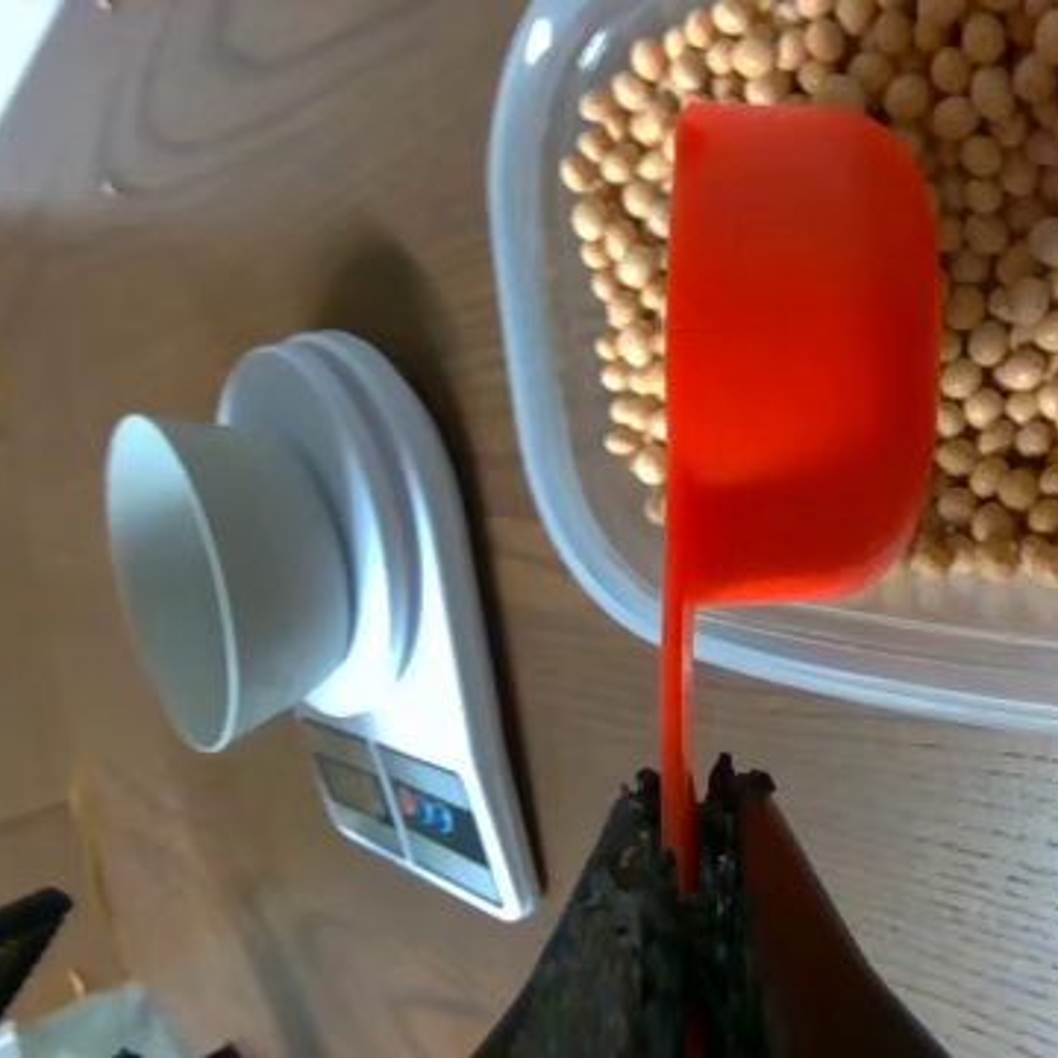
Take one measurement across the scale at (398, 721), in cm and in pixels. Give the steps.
Real size ≈ 21.8 cm
Edge pixels: (308, 336), (454, 894)
Size in pixels = √((454 - 308)² + (894 - 336)²) = 577 px
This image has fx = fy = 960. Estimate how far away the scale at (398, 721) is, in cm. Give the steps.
Depth = focal length · real size / size in pixels = 960 · 21.8 / 577 = 36.3 cm
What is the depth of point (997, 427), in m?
0.141
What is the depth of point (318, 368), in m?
0.326
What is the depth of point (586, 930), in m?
0.072
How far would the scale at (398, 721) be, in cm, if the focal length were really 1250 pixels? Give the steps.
Depth = focal length · real size / size in pixels = 1250 · 21.8 / 577 = 47.2 cm
